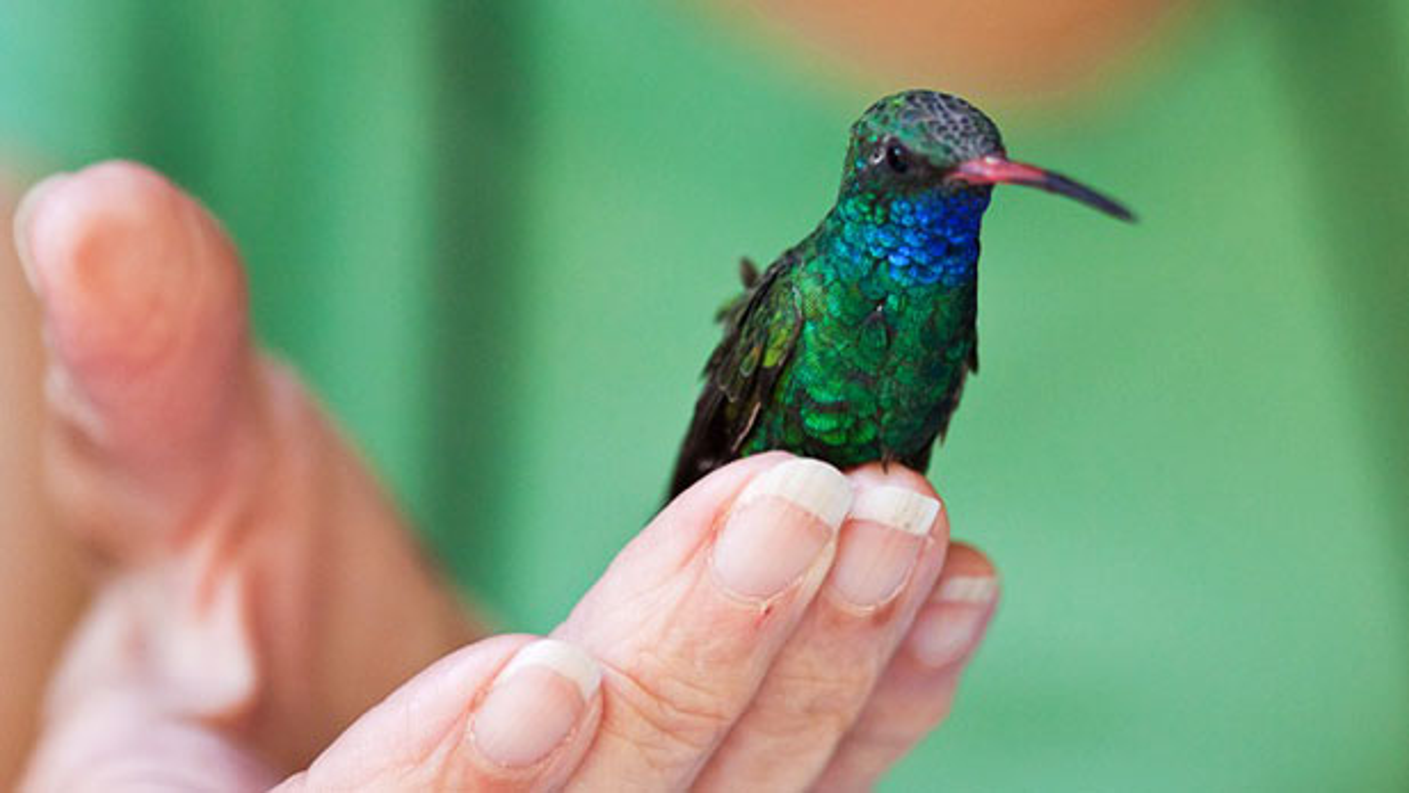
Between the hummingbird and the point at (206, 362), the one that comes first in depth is the hummingbird.
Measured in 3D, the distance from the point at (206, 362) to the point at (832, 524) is nine centimetres.
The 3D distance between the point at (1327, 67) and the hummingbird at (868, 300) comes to twelve centimetres.
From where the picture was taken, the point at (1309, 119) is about thirty-one centimetres away.
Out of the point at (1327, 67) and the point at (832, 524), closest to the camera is the point at (832, 524).
